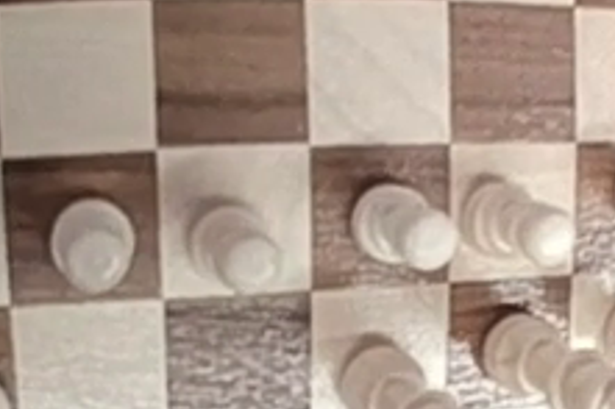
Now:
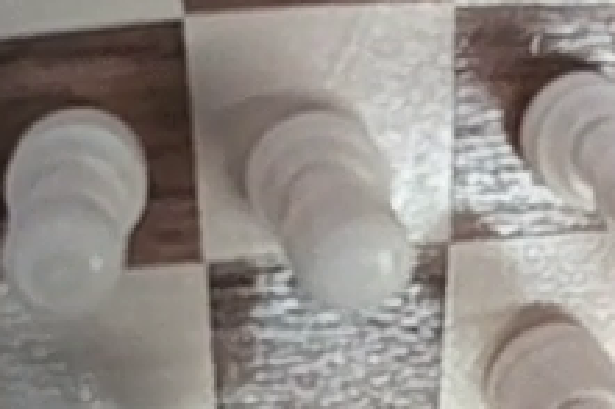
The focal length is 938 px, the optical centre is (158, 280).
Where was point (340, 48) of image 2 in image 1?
[245, 171]
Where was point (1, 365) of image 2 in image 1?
[30, 368]
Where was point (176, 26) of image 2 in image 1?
[152, 154]
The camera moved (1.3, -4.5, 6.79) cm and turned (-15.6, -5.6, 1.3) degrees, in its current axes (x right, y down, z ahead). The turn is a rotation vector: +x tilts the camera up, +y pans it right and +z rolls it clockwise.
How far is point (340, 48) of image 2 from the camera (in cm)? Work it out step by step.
In image 1: (245, 171)
Lens distortion: too large to triangulate
Estimated depth ≈ 10.1 cm
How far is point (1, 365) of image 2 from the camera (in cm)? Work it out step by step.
In image 1: (30, 368)
Lens distortion: small
Without the rotation = (30, 368) rotated by (15.6, 5.6, -1.3) degrees = (121, 113)
Shift in y = 113 - 365 = -252 px
Pixels from centre = 113 - 280 = -167 px
Depth = (focal length × move down - pixels from centre × move ahead) / shift = (938 × (-4.5) - (-167) × 6.79) / (-252) = (-4221 - (-1133.93)) / (-252) = -3087.07 / (-252) = 12.3 cm
